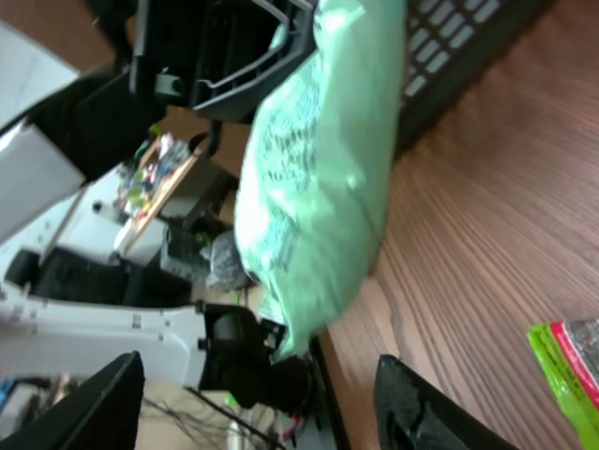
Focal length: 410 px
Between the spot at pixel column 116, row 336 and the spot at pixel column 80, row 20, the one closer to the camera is the spot at pixel column 116, row 336.
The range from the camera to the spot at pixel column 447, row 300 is 41.4 centimetres.
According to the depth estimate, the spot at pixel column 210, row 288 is 319.7 centimetres from the camera.
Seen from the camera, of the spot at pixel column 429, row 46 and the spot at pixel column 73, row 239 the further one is the spot at pixel column 73, row 239.
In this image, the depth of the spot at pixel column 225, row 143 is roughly 88.5 centimetres.
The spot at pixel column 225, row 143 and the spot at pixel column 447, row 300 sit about 61.9 centimetres from each other.
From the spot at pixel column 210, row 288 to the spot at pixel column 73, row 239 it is 108.9 centimetres.
